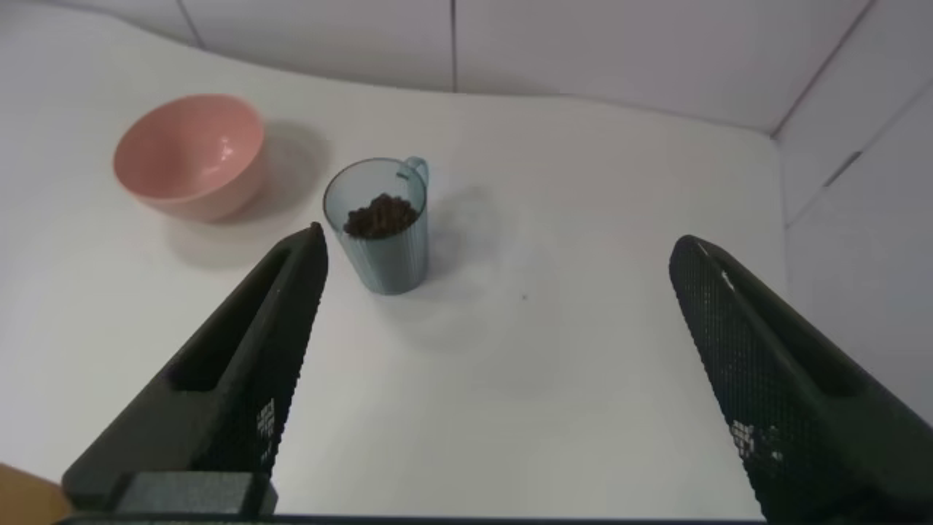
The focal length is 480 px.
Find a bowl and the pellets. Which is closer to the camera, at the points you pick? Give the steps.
Bowl: at (191, 153), depth ≈ 52.2 cm
Pellets: at (379, 216), depth ≈ 42.0 cm
Compare the depths: 42.0 < 52.2
Closer to the camera: pellets
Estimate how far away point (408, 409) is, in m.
0.402
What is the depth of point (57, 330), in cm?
44.4
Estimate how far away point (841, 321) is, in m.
0.373
